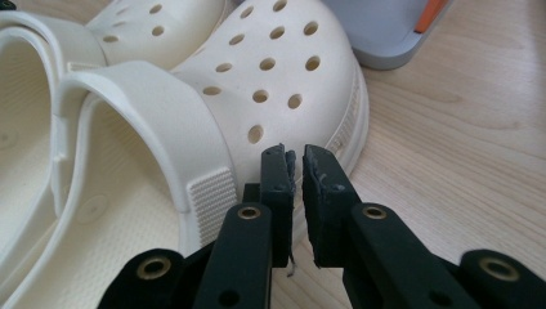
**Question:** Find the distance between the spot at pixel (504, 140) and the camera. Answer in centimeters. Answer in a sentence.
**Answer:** The spot at pixel (504, 140) appears at a camera distance of 16.1 centimeters.

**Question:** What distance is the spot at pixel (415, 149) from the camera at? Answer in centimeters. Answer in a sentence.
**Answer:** The z-distance from the camera to the spot at pixel (415, 149) is 16.9 centimeters.

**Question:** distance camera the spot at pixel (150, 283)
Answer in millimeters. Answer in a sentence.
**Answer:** From the lens, the spot at pixel (150, 283) is about 54 millimeters away.

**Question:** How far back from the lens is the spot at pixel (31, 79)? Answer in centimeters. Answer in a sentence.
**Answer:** From the viewpoint of this photo, the spot at pixel (31, 79) is 18.3 centimeters away.

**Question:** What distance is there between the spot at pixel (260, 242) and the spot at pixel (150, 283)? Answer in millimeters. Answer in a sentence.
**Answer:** From the spot at pixel (260, 242) to the spot at pixel (150, 283) it is 23 millimeters.

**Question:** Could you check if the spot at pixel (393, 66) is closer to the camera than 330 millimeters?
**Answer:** yes

